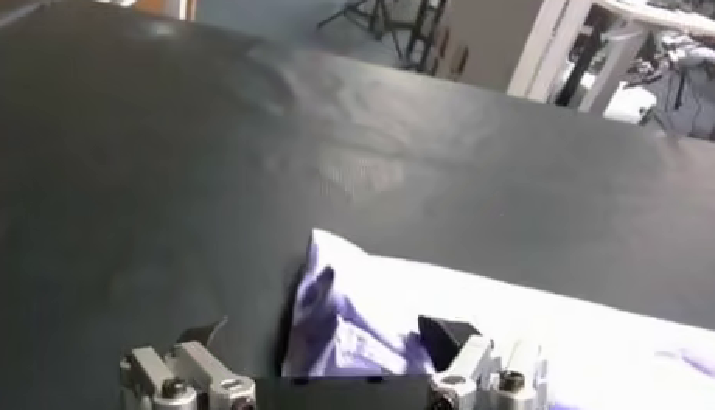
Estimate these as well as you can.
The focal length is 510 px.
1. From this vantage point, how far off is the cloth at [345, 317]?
It's 0.257 m away.
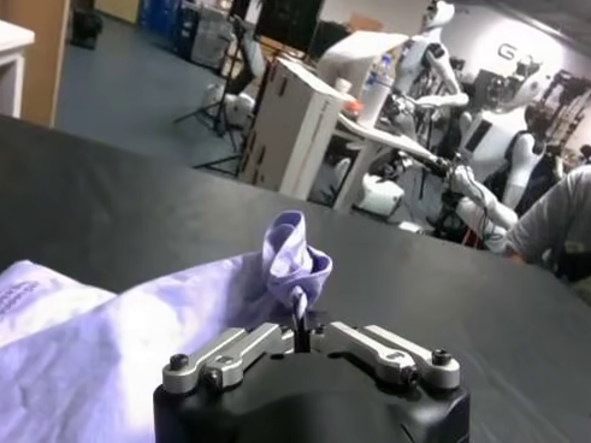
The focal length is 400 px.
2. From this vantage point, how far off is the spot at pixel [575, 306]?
It's 0.709 m away.
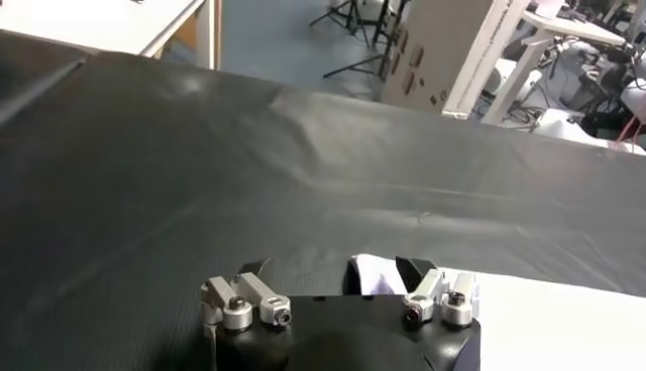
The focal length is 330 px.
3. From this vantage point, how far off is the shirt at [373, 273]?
It's 0.230 m away.
